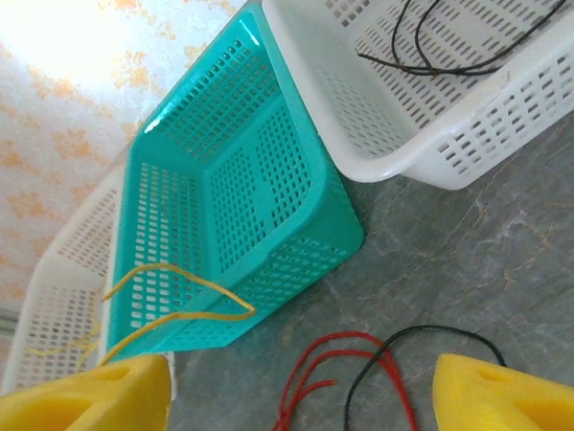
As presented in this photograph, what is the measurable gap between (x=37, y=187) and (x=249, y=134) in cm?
33.3

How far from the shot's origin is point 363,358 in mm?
303

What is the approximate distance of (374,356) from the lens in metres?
0.29

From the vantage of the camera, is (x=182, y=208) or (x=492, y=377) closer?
(x=492, y=377)

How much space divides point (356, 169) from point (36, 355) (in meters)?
0.55

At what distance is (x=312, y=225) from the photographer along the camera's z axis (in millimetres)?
281

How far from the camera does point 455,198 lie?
0.999ft

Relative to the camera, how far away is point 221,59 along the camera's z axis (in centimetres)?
51.1

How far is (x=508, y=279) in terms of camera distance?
0.25 meters

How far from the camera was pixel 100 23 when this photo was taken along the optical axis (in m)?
0.48

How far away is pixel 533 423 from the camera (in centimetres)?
6.3

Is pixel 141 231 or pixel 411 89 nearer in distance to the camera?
pixel 411 89

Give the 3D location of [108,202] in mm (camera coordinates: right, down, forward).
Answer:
(-260, -19, 602)

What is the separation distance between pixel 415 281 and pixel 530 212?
9.0 centimetres

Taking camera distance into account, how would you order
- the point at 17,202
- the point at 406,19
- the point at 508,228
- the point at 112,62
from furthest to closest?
the point at 17,202 > the point at 112,62 > the point at 406,19 > the point at 508,228

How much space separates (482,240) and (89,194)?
0.58 meters

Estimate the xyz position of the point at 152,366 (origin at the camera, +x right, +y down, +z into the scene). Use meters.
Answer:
(-0.028, 0.031, 0.085)

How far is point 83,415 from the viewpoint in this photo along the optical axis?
0.219 ft

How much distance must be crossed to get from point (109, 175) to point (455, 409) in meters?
0.58

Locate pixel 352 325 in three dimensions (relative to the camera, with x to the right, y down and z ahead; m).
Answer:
(0.052, 0.087, 0.321)

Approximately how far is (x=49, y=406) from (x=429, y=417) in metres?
0.24

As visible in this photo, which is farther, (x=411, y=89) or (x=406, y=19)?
(x=406, y=19)

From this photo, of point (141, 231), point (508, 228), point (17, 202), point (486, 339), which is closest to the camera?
point (486, 339)
